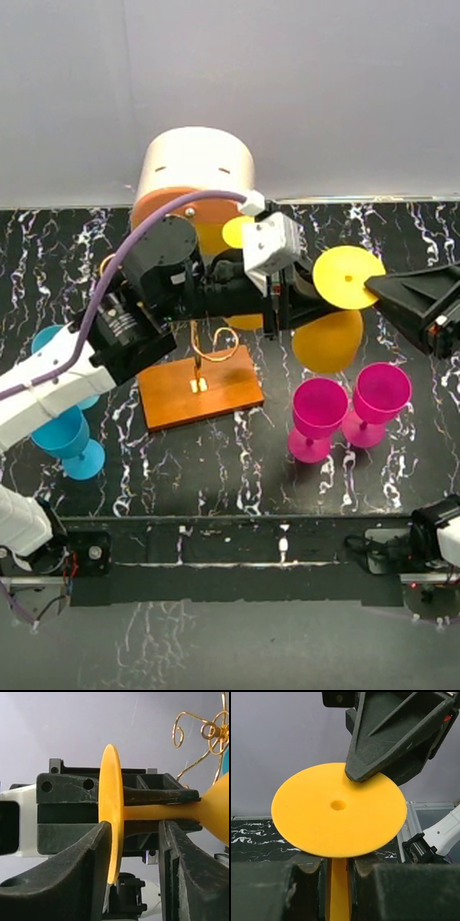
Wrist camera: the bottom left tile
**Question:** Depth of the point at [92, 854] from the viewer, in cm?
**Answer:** I'd say 10.0 centimeters.

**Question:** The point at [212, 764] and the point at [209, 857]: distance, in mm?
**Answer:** Estimated: 906 millimeters.

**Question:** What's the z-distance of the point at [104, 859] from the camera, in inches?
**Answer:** Approximately 4.7 inches.

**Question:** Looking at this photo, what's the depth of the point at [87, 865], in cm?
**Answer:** The camera is 9.4 centimeters from the point at [87, 865].

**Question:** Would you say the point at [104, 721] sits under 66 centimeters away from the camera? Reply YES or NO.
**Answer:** NO

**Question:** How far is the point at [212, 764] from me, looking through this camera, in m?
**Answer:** It's roughly 0.938 meters from the lens.

